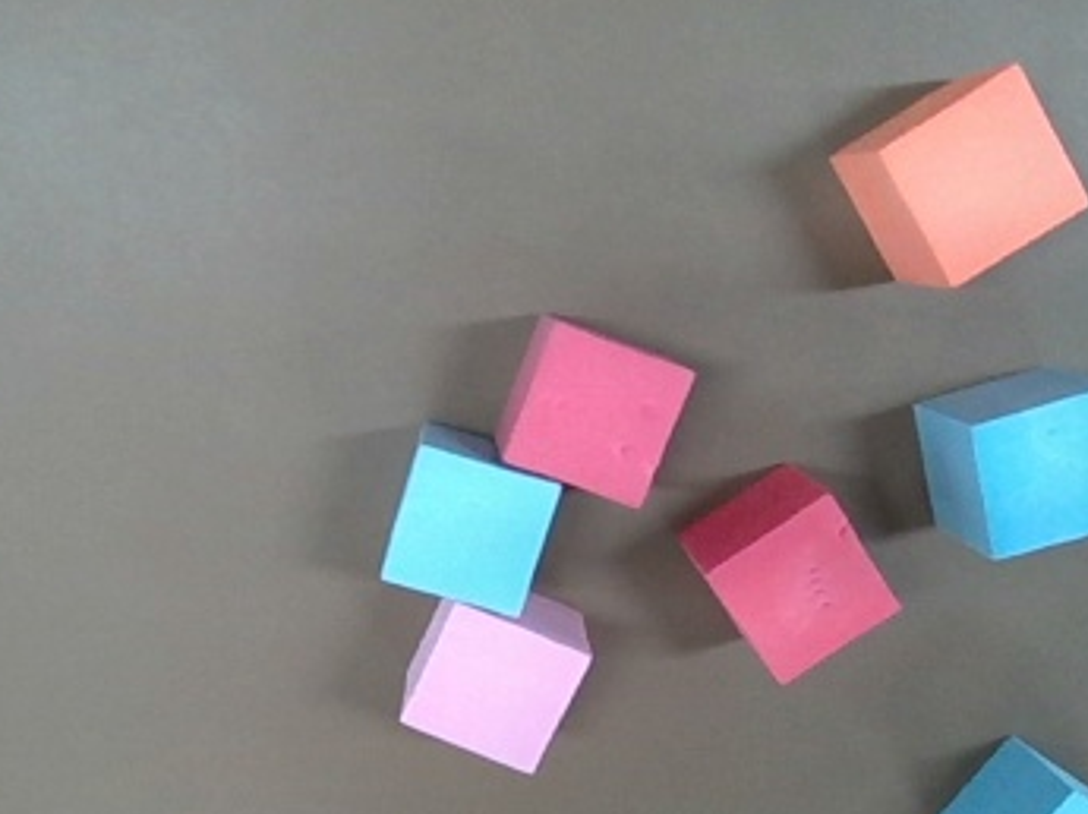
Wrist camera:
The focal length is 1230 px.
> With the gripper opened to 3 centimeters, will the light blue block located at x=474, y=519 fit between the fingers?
no
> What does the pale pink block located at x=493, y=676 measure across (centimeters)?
Maybe 6.7 centimeters.
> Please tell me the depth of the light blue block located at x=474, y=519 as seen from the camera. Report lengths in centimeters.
I'd say 49.8 centimeters.
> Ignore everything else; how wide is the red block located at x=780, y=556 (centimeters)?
6.0 centimeters
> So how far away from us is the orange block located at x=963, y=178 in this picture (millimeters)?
Roughly 461 millimeters from the viewpoint.
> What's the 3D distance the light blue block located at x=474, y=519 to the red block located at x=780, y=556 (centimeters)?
Roughly 12.8 centimeters.
